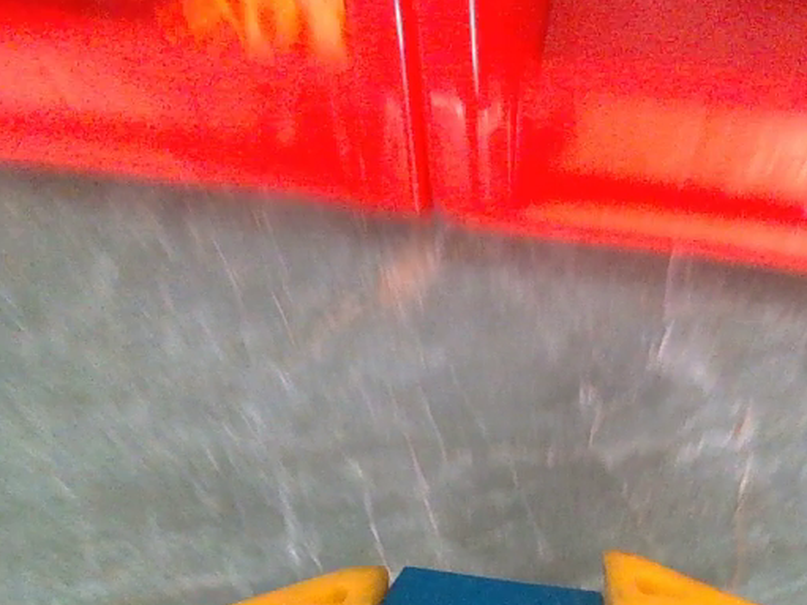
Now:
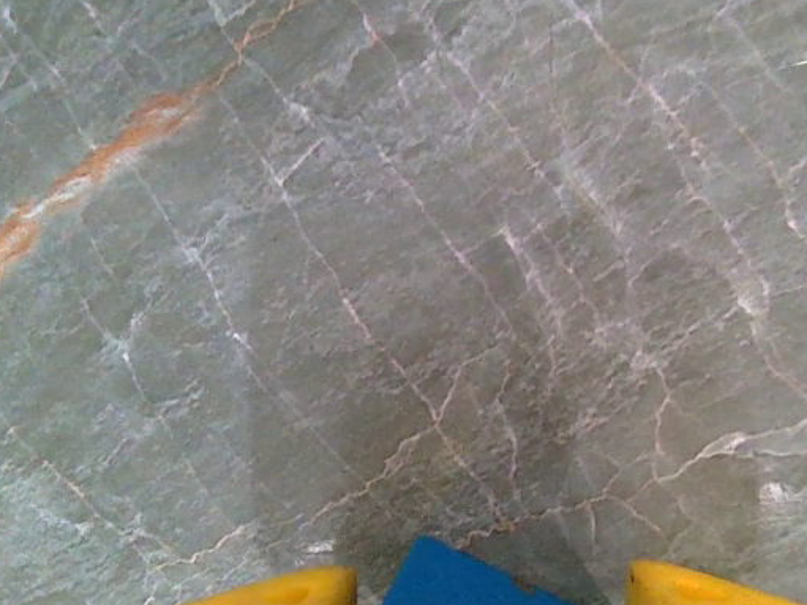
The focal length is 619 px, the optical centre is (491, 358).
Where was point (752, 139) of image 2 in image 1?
out of view
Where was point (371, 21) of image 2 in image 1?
out of view
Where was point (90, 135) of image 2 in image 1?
out of view
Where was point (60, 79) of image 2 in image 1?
out of view
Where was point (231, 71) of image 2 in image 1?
out of view
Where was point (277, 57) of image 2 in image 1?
out of view
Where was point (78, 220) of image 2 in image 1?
out of view
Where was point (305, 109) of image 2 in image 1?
out of view
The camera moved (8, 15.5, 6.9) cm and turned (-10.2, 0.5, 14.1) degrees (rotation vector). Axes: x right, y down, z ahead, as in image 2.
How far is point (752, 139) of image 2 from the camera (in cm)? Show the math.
Same point in image 1: out of view, so can't triangulate
Depth by eye ≈ 8.4 cm
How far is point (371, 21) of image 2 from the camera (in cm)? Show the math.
Same point in image 1: out of view, so can't triangulate
Depth by eye ≈ 8.8 cm
